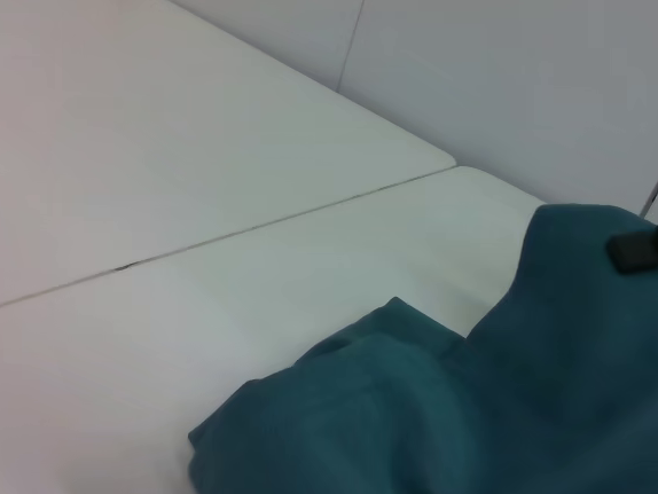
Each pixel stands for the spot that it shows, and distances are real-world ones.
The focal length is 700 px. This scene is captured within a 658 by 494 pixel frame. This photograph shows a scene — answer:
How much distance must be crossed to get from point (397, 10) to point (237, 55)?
203mm

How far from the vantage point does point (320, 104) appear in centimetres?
80.2

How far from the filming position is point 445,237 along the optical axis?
0.590m

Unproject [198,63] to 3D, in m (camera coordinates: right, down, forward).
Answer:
(-0.148, -0.208, 0.798)

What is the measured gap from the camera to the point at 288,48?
2.984 ft

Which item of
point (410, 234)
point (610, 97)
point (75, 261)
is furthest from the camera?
point (610, 97)

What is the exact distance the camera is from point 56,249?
1.355ft

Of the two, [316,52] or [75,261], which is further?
[316,52]

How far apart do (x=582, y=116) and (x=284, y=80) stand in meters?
0.340

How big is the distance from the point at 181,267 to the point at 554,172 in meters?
0.460

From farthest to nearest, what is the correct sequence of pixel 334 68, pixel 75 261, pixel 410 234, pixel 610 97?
pixel 334 68 → pixel 610 97 → pixel 410 234 → pixel 75 261

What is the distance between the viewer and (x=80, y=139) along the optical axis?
0.545m

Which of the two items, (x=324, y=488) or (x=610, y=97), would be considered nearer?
(x=324, y=488)

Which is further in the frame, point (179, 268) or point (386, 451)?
point (179, 268)

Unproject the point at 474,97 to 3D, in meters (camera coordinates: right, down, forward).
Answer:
(0.160, -0.165, 0.776)

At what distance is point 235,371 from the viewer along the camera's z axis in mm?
365

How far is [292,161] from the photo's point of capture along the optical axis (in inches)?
25.12

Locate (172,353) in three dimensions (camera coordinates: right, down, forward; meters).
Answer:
(-0.081, 0.056, 0.363)

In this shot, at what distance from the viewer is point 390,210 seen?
606 millimetres

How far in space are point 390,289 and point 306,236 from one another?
3.03 inches

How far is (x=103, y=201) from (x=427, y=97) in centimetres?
45.0

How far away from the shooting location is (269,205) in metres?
0.546

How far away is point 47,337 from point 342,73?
1.991 feet
